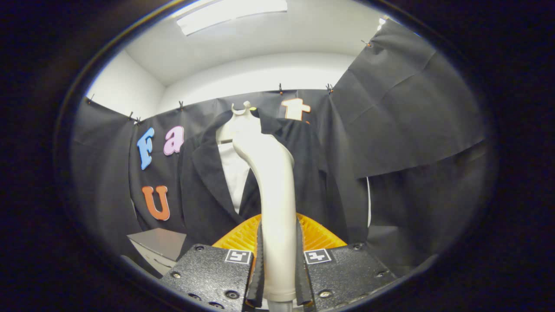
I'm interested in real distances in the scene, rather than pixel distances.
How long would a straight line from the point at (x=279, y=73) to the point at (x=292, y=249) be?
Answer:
1.410 m
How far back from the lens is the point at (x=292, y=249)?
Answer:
0.084 m
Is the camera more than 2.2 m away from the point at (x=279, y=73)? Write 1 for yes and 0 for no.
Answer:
0
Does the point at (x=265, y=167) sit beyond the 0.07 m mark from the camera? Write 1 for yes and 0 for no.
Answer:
1
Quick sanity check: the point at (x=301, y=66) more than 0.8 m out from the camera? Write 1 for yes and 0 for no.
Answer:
1
